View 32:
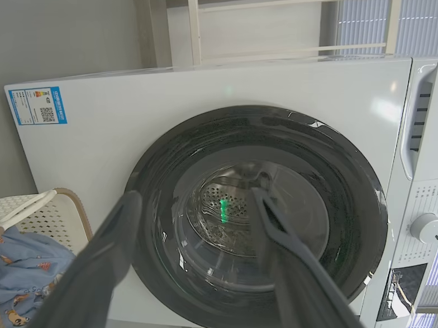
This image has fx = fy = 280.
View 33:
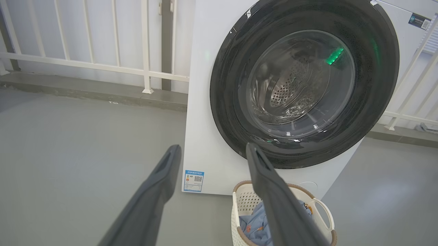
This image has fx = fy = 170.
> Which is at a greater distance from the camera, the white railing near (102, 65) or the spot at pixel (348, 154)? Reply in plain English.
The white railing near (102, 65) is farther.
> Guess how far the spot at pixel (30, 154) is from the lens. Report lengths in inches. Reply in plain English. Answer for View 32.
The spot at pixel (30, 154) sits about 19.5 inches away.
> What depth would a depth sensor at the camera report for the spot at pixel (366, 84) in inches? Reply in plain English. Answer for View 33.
The camera is 15.9 inches from the spot at pixel (366, 84).
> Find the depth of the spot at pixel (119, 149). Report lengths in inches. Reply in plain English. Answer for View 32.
About 18.4 inches from the camera.
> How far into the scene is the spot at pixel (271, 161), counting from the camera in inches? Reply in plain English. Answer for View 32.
Roughly 18.2 inches from the viewpoint.
